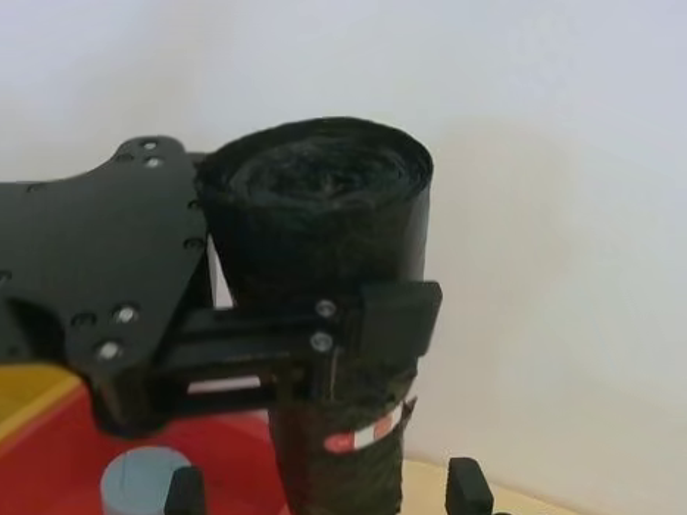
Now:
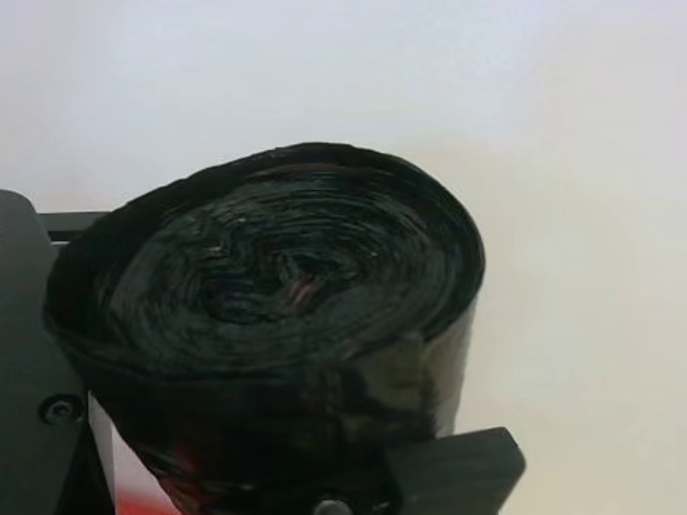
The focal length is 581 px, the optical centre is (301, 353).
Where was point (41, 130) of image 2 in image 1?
[190, 99]
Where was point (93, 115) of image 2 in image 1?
[229, 89]
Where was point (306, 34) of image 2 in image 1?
[396, 30]
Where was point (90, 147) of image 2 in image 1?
[225, 114]
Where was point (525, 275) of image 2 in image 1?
[562, 234]
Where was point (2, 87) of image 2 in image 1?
[164, 66]
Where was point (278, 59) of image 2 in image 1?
[373, 49]
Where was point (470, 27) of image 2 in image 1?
[526, 26]
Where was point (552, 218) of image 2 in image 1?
[586, 186]
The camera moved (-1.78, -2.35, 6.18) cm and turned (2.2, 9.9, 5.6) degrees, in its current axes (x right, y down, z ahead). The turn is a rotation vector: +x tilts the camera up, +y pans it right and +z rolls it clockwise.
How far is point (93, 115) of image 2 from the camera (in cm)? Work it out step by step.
Match in image 1: (229, 89)
Lens distortion: small
Corrected for the turn = (229, 89) rotated by (-2.2, -9.9, -5.6) degrees = (101, 119)
Shift in x = 101 - 93 = 8 px, too small to triangulate
Depth ≈ 22.6 cm
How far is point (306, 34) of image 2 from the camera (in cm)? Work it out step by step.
Match in image 1: (396, 30)
Lens distortion: small
Corrected for the turn = (396, 30) rotated by (-2.2, -9.9, -5.6) degrees = (264, 59)
Shift in x = 264 - 306 = -42 px
Pixels from centre = 264 - 301 = -37 px
Depth = (focal length · move right - pixels from centre · move ahead) / shift = (581 · (-1.78) - (-37) · 6.18) / (-42) = (-1034.18 - (-228.66)) / (-42) = -805.52 / (-42) = 19.2 cm
